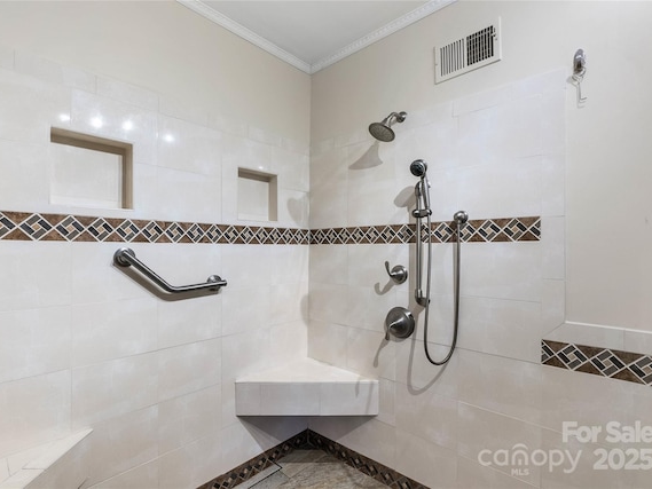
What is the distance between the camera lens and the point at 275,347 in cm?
204

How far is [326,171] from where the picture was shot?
7.10 feet

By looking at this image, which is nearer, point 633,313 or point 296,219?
point 633,313

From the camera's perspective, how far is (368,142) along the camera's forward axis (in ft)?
6.44

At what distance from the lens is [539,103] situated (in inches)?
56.4

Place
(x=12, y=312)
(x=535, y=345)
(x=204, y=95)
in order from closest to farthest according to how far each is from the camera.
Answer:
(x=12, y=312) → (x=535, y=345) → (x=204, y=95)

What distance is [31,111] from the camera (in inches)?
46.9

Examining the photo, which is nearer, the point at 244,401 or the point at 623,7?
the point at 623,7

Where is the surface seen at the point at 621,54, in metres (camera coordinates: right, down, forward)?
(1.06, -0.68, 1.27)

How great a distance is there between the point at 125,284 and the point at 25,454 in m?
0.65

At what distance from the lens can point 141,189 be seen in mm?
1474

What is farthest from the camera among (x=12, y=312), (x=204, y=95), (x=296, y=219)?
(x=296, y=219)

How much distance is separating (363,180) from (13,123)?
155 cm

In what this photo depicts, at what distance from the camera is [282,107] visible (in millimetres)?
2108

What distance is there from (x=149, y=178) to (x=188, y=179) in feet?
0.59

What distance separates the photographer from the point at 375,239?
6.31 feet

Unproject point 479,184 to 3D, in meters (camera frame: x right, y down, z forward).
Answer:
(0.70, -0.27, 1.58)

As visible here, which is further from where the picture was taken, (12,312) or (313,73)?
(313,73)

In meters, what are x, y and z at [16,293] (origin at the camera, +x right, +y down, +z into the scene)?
(-1.09, 0.17, 1.16)

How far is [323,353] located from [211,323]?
76cm

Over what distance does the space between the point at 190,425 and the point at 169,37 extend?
187 centimetres

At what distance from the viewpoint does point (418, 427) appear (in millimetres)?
1743

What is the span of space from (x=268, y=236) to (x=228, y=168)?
447 mm
